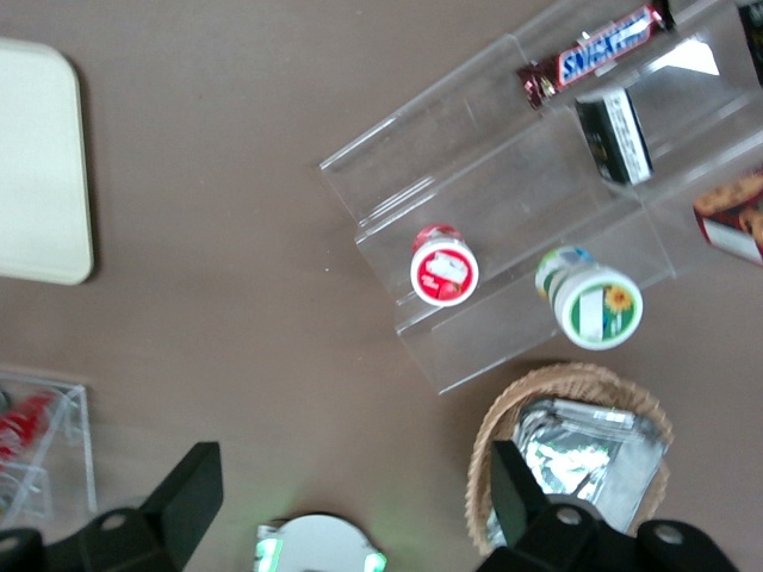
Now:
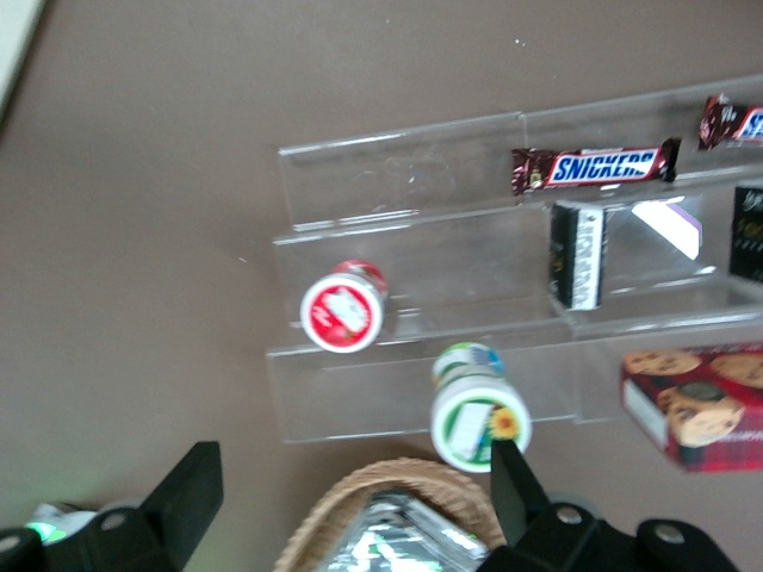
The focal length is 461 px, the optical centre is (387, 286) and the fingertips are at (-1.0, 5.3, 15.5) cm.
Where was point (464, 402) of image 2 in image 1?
[579, 295]
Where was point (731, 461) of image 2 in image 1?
out of view
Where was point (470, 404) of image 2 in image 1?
[585, 295]
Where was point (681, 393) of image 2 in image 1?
[758, 210]
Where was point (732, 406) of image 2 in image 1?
out of view
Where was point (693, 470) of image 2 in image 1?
out of view
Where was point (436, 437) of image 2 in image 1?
[569, 333]
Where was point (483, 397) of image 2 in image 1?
[593, 285]
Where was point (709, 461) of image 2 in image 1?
out of view
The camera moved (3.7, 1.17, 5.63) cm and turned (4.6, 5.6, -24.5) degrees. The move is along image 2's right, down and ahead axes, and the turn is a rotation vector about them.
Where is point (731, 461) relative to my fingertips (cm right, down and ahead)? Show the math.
In image 1: out of view, so can't triangulate
Depth by eye ≈ 25.7 cm
Right of the camera ≈ 19.5 cm
Down from the camera ≈ 9.9 cm
From the fingertips = (right, down, depth) − fingertips = (19.5, 9.9, 25.7) − (-1.0, 5.3, 15.5) = (20.5, 4.6, 10.2) cm
Is that point where the fingertips would close? no
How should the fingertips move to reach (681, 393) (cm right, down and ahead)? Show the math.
In image 1: (758, 210)
Lens distortion: small
Corrected for the turn = (758, 210) rotated by (-4.6, -5.6, 24.5) degrees = (682, 391)
Parallax in y = 391 − 393 = -2 px, too small to triangulate
Depth by eye ≈ 27.2 cm
Right of the camera ≈ 17.6 cm
Down from the camera ≈ 6.4 cm
From the fingertips = (right, down, depth) − fingertips = (17.6, 6.4, 27.2) − (-1.0, 5.3, 15.5) = (18.6, 1.1, 11.7) cm
Is that point where the fingertips would close? no
